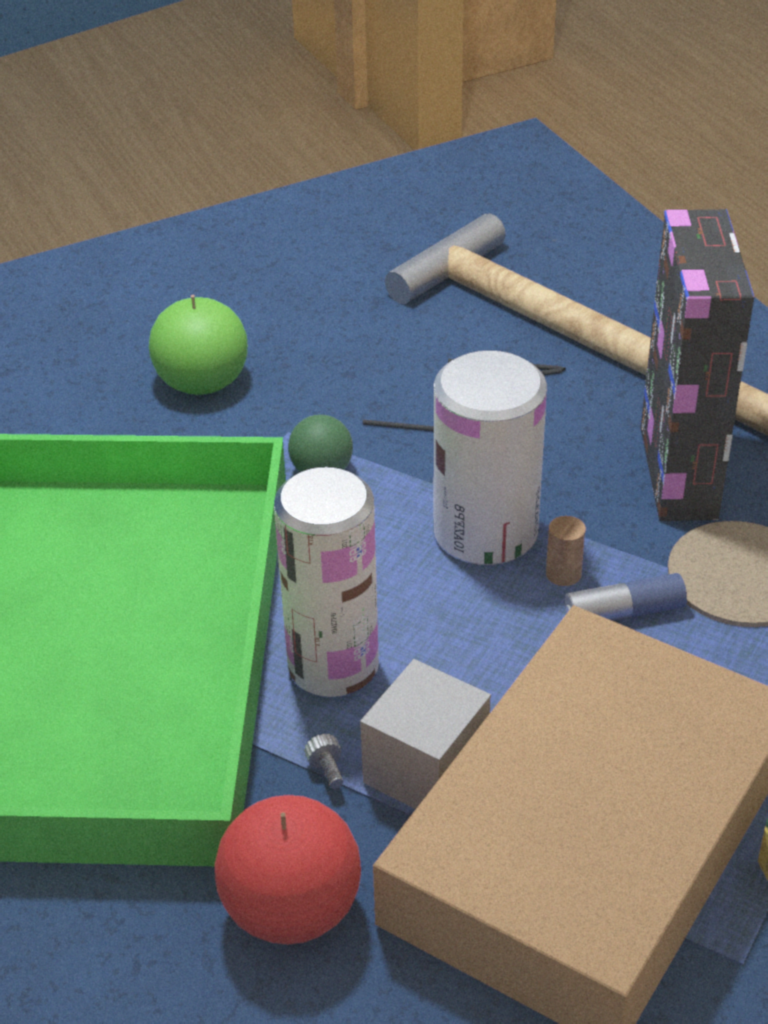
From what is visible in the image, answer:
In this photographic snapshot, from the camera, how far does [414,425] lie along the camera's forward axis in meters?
1.107

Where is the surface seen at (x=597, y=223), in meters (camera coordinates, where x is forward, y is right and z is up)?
(1.302, 0.172, 0.233)

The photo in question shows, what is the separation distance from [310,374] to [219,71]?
2.129m

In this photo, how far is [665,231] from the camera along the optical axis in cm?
99.0

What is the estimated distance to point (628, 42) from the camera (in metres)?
3.192

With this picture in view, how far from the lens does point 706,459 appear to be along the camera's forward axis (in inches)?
39.37

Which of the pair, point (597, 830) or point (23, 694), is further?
point (23, 694)

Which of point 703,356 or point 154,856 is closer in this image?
point 154,856

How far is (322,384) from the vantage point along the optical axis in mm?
1149

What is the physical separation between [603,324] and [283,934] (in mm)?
547

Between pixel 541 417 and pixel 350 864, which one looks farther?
pixel 541 417

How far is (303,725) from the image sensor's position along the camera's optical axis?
911mm

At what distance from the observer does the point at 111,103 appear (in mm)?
3041

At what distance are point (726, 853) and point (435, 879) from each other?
157 mm

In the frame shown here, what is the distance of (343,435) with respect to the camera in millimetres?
1048

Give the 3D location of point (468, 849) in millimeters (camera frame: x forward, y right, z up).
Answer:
(783, 41, -164)

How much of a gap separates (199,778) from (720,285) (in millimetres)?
405

